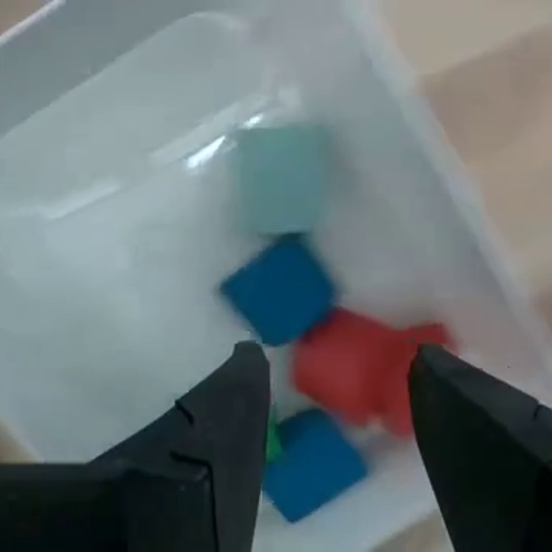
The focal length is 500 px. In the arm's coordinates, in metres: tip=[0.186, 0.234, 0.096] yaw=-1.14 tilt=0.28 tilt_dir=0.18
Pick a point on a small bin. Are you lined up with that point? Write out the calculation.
Small bin: at (105, 201)
Going straight down, the gripper lands at: (305, 319)
Error right in the picture: about -0.074 m
Error up in the picture: about 0.044 m
Picture right, in the arm's axes = (cos(yaw), sin(yaw)) = (cos(-1.14), sin(-1.14)) = (0.418, -0.909)
Picture up, in the arm's axes = (-sin(yaw), cos(yaw)) = (0.909, 0.418)
Move = error right * picture right + error up * picture up = -0.074 * (0.418, -0.909) + 0.044 * (0.909, 0.418) = (0.009, 0.086) m
New position = tip + move = (0.186, 0.234) + (0.009, 0.086) = (0.195, 0.320) m
Distance to move = sqrt(0.009^2 + 0.086^2) = 0.086 m
Lined up (within 0.02 m)? 0.086 >= 0.02, so no
